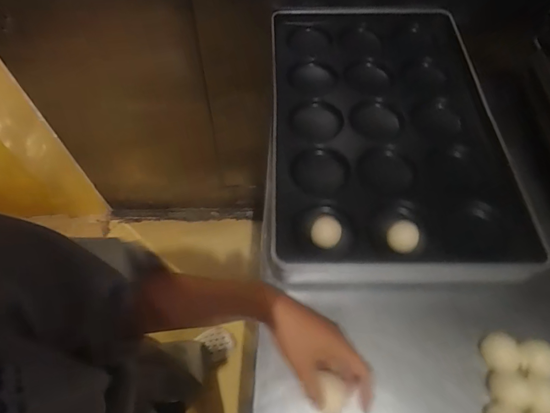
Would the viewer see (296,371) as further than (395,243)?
No

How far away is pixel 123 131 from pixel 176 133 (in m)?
0.21

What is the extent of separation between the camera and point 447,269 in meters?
0.52

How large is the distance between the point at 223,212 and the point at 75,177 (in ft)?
1.98

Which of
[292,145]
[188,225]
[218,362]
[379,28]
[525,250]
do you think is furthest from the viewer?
[188,225]

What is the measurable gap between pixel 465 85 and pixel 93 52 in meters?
1.02

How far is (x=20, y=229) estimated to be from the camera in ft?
0.85

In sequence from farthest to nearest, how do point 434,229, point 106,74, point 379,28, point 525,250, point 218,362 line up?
1. point 218,362
2. point 106,74
3. point 379,28
4. point 434,229
5. point 525,250

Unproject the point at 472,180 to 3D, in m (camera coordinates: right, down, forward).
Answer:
(0.321, -0.043, 0.594)

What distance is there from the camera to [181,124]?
52.97 inches

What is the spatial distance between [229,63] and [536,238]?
969 millimetres

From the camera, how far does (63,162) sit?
4.266 feet

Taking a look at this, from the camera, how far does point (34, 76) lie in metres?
1.17

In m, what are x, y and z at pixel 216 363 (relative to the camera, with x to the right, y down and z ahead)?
(-0.205, 0.546, 1.267)

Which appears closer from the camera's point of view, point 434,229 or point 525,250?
point 525,250

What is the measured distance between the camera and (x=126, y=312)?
0.37 metres

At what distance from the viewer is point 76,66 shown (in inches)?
44.96

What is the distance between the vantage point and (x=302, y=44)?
76.5 cm

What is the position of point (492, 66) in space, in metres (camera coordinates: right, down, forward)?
(0.502, -0.324, 0.834)

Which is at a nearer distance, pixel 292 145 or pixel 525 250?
pixel 525 250

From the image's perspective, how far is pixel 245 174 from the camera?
4.866ft

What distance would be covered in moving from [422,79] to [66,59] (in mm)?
1069

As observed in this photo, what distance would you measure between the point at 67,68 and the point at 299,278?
3.591 ft
